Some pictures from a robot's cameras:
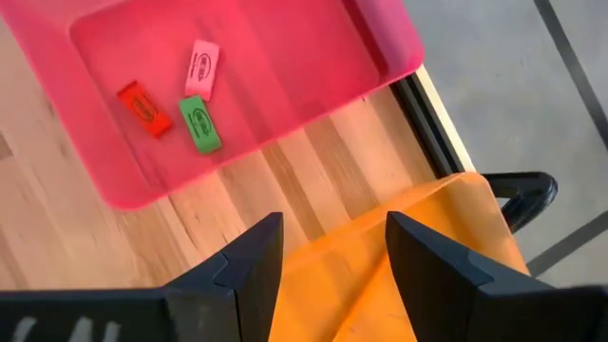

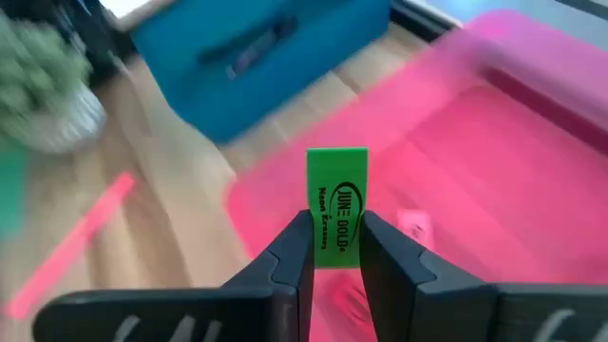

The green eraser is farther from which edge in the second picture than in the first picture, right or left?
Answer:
Left.
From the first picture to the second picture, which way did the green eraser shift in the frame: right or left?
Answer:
Right.
